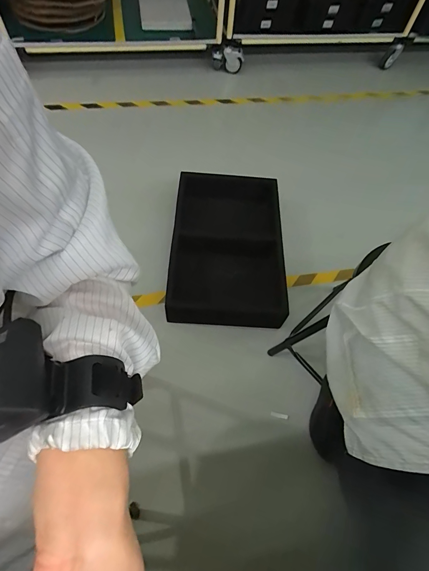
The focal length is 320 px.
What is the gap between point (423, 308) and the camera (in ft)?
1.274

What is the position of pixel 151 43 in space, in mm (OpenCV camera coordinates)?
(-287, -1102, 1451)

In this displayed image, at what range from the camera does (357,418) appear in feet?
1.609

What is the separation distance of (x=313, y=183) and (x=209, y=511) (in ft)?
4.146

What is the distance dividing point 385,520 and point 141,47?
6.265 ft

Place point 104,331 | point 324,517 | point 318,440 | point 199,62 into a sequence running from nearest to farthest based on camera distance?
1. point 104,331
2. point 324,517
3. point 318,440
4. point 199,62

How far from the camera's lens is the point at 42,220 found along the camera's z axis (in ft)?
0.640

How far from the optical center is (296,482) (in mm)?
825

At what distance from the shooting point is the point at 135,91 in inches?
58.12

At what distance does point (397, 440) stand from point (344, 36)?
1933 millimetres

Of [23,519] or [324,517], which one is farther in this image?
[324,517]

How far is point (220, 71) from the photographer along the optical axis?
60.33 inches

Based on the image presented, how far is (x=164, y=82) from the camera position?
1453 mm

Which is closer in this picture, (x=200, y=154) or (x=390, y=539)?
(x=390, y=539)

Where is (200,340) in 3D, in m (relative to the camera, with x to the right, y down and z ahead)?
(-0.045, 0.171, 0.992)

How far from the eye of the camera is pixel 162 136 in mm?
1692

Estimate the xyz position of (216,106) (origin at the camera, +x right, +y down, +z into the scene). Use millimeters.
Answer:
(9, -850, 1518)

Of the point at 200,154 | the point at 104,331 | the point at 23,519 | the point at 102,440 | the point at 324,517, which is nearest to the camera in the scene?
the point at 102,440

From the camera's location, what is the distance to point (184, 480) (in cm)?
82.6

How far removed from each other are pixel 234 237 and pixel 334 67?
4.895 ft

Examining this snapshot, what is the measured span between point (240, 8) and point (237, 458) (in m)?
1.808

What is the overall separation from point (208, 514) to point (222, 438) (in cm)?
17.5

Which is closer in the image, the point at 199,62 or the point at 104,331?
the point at 104,331
